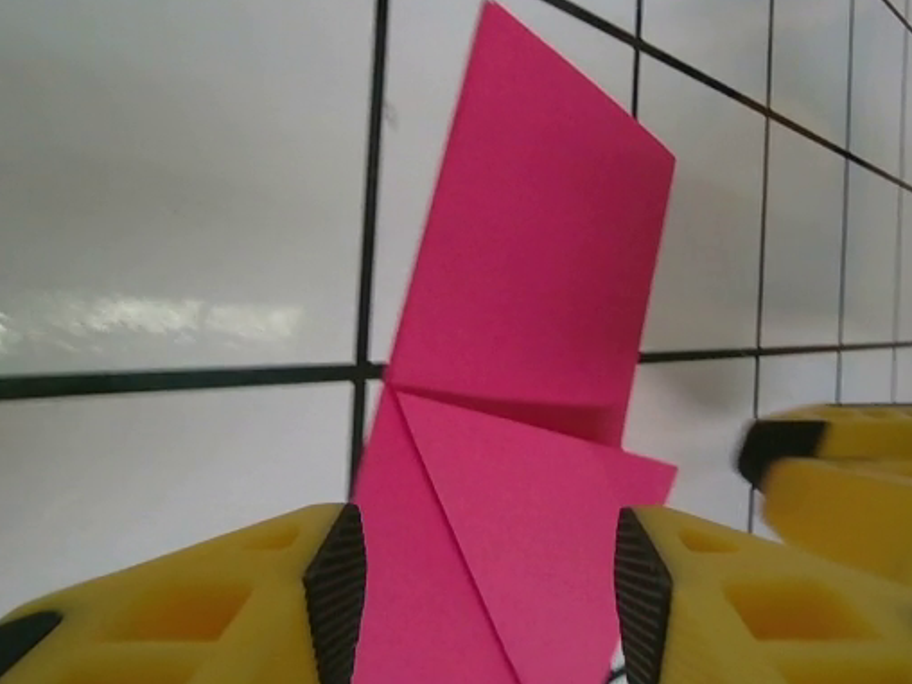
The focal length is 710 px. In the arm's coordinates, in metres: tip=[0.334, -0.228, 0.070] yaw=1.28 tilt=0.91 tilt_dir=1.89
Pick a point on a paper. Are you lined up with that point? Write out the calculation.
Paper: pixel (496, 480)
Spot straight below the gripper: (257, 459)
Error right in the image: about 0.067 m
Error up in the image: about -0.017 m
Image right, in the arm's axes = (cos(yaw), sin(yaw)) = (cos(1.28), sin(1.28)) = (0.287, 0.958)
Image up, in the arm's axes = (-sin(yaw), cos(yaw)) = (-0.958, 0.287)
Move = error right * image right + error up * image up = 0.067 * (0.287, 0.958) + (-0.017) * (-0.958, 0.287) = (0.036, 0.059) m
Goal = tip + move = (0.334, -0.228) + (0.036, 0.059) = (0.370, -0.169) m
Distance to move = sqrt(0.036^2 + 0.059^2) = 0.069 m
Lined up (within 0.02 m)? 0.069 >= 0.02, so no
